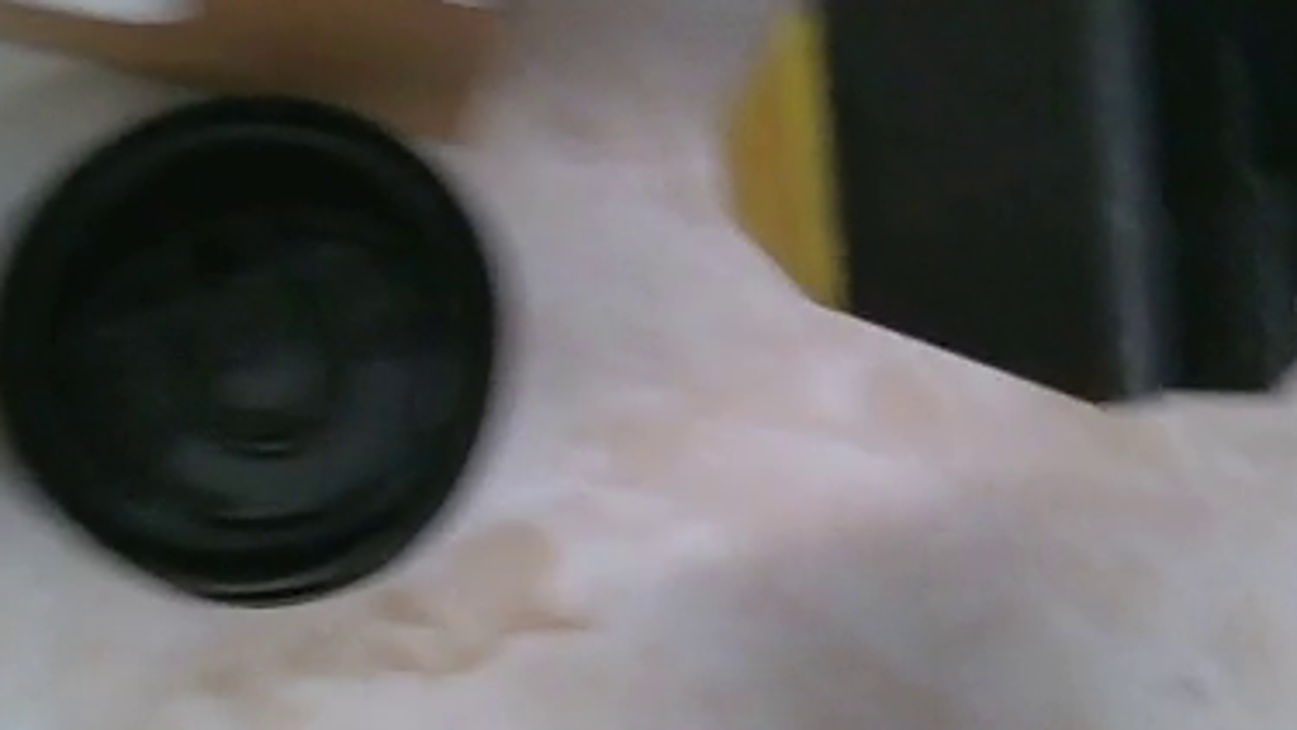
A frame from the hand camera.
Looking at this image, is the black lid too wide for a gripper whose fingers open to 7.1 in?
a. No
b. Yes
Answer:
a
Which way does the black lid need to move, left or right, to be horizontally centred in the photo?
a. right
b. left
Answer:
a
